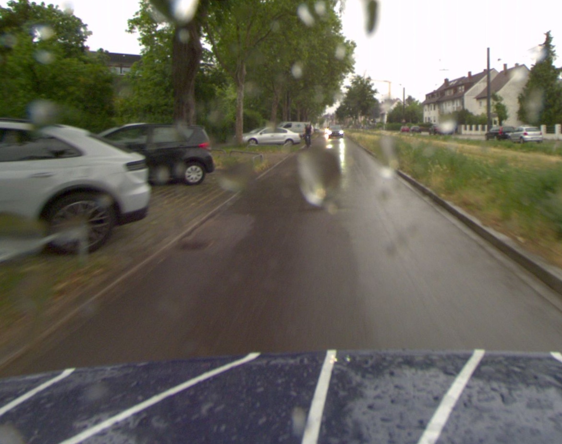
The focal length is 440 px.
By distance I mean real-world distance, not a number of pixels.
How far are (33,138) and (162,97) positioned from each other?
70.0 feet

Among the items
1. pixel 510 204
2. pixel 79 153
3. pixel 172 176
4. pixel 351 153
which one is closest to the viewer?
pixel 79 153

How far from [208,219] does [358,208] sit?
9.65ft

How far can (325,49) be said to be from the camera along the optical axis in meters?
33.8

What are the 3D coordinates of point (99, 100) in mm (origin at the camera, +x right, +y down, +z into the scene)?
(-7012, -4803, 17478)

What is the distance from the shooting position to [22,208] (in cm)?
545

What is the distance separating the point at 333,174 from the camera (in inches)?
572

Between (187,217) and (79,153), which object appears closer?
(79,153)

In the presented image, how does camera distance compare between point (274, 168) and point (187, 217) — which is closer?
point (187, 217)

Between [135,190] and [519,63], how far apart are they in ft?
243

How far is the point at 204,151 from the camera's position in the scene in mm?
11520

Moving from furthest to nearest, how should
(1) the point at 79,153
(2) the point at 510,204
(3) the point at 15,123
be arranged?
(3) the point at 15,123, (2) the point at 510,204, (1) the point at 79,153

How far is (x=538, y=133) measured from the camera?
32.8 metres

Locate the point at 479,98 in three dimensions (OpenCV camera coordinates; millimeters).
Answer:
(33989, -20568, 68634)

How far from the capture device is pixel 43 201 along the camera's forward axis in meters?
5.51

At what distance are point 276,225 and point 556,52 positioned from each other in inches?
1750

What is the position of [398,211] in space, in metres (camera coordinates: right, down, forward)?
(2.30, -0.20, 8.38)

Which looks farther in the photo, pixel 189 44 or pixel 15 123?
pixel 15 123

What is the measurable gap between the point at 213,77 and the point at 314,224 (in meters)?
22.3

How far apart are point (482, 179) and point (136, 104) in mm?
21543

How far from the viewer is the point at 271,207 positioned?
30.8 feet

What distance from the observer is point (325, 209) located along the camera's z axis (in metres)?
8.91

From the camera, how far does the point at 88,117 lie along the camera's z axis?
1684 centimetres
